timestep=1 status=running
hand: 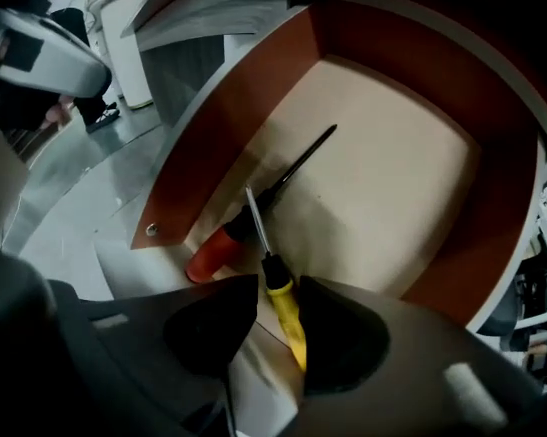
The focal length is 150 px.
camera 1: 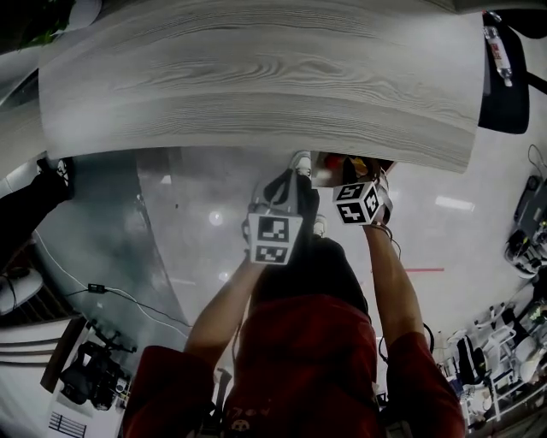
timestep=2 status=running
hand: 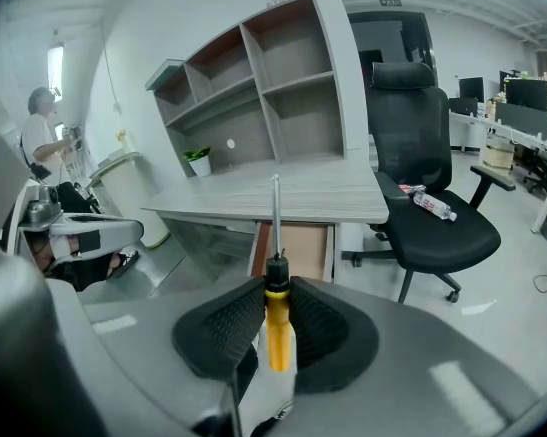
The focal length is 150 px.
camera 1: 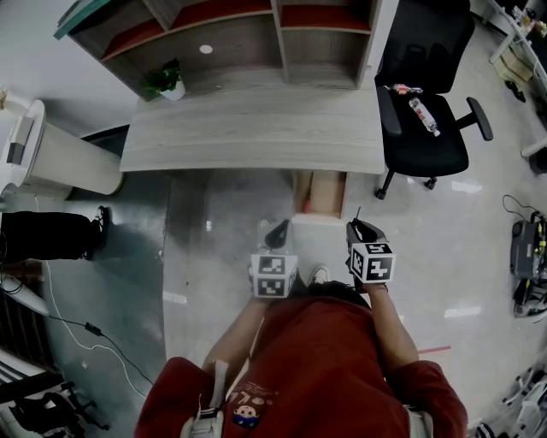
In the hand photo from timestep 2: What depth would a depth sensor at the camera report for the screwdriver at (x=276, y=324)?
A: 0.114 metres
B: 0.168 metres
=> A: 0.114 metres
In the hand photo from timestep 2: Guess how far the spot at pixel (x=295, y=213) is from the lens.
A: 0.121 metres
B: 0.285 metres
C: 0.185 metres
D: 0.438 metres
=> B: 0.285 metres
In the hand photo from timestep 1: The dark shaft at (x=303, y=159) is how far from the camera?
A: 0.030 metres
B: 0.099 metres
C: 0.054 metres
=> B: 0.099 metres
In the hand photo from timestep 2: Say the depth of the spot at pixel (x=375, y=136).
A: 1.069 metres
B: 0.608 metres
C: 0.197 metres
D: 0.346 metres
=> B: 0.608 metres
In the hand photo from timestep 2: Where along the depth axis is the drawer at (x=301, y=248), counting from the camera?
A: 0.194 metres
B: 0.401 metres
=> B: 0.401 metres
